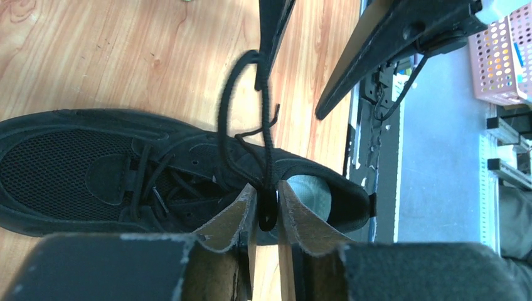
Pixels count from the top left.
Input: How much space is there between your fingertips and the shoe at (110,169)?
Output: 0.094m
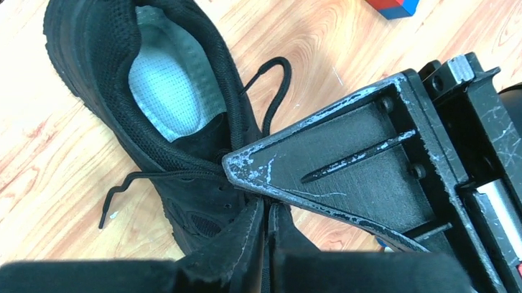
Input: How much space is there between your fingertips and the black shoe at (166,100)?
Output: 0.083m
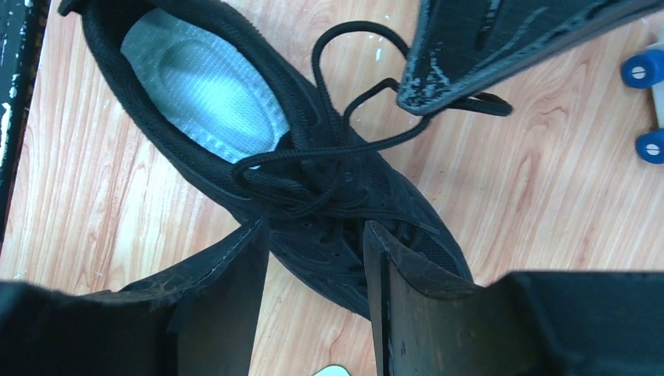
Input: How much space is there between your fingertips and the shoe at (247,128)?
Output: 0.080m
